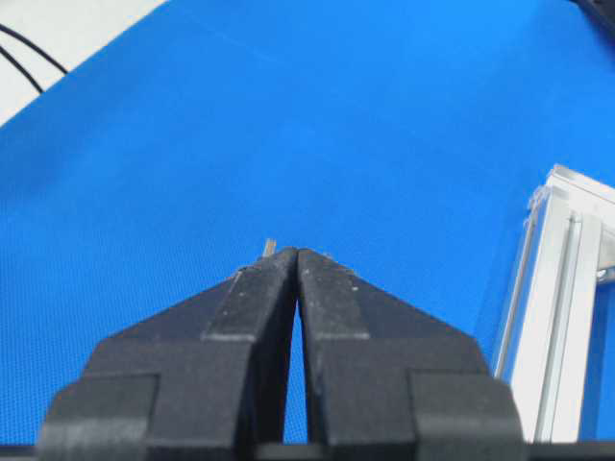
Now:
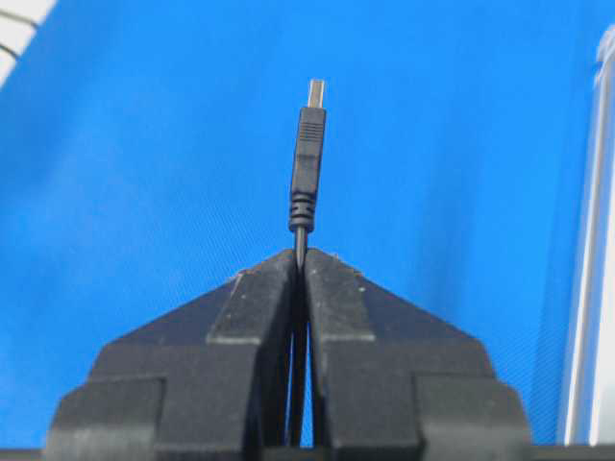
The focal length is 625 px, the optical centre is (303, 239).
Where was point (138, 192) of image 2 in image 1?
[128, 218]
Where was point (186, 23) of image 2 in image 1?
[203, 99]
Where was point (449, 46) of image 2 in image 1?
[416, 170]
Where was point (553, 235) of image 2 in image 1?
[478, 332]
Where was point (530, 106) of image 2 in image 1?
[475, 229]
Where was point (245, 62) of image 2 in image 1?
[246, 140]
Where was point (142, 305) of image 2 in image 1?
[108, 311]
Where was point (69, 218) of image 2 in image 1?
[60, 224]
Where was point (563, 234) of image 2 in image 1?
[487, 333]
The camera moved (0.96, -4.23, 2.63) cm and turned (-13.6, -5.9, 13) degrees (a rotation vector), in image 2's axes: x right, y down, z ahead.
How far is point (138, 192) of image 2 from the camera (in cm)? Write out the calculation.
In image 1: (128, 218)
Lens distortion: small
Without the rotation = (128, 218) rotated by (13.6, 5.9, -13) degrees = (174, 103)
Parallax in y = 103 - 192 = -89 px
Pixels from centre = 103 - 239 = -136 px
Depth = (focal length × move down - pixels from centre × move ahead) / parallax = (625 × (-4.23) - (-136) × 2.63) / (-89) = (-2643.75 - (-357.68)) / (-89) = -2286.07 / (-89) = 25.7 cm
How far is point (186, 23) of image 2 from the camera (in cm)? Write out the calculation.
In image 1: (203, 99)
Lens distortion: small
Without the rotation = (203, 99) rotated by (13.6, 5.9, -13) degrees = (214, -43)
Parallax in y = -43 - 23 = -66 px
Pixels from centre = -43 - 239 = -282 px
Depth = (focal length × move down - pixels from centre × move ahead) / parallax = (625 × (-4.23) - (-282) × 2.63) / (-66) = (-2643.75 - (-741.66)) / (-66) = -1902.09 / (-66) = 28.8 cm
